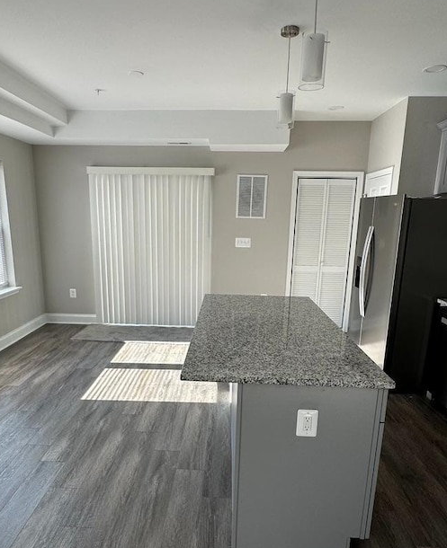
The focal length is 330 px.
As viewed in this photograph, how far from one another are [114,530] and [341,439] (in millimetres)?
1233

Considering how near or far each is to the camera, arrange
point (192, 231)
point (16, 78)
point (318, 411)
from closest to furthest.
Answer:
1. point (318, 411)
2. point (16, 78)
3. point (192, 231)

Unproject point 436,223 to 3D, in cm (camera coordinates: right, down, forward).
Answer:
(177, -42, 290)

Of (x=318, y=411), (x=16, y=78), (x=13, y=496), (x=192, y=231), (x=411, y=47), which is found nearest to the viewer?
(x=318, y=411)

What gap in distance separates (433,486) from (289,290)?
2827mm

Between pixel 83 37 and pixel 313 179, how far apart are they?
10.1 feet

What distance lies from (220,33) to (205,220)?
2.47 m

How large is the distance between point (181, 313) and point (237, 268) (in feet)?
3.47

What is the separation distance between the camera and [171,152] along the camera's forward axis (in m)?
4.45

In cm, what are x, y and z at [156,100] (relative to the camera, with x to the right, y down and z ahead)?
(-72, -185, 354)

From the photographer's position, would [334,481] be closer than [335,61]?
Yes

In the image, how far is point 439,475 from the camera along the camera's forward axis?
7.13ft

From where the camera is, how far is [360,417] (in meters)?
1.47

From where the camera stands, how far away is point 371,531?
5.82 feet

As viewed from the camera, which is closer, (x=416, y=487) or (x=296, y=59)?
(x=416, y=487)

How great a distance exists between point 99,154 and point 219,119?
5.70 feet

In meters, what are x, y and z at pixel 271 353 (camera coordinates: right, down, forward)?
(0.23, 0.39, 1.66)

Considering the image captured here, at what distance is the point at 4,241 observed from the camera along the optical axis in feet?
13.1

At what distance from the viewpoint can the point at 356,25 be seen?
2157mm

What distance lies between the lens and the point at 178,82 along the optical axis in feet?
10.0

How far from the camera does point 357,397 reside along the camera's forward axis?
145cm

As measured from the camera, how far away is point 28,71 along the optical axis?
2.83 meters
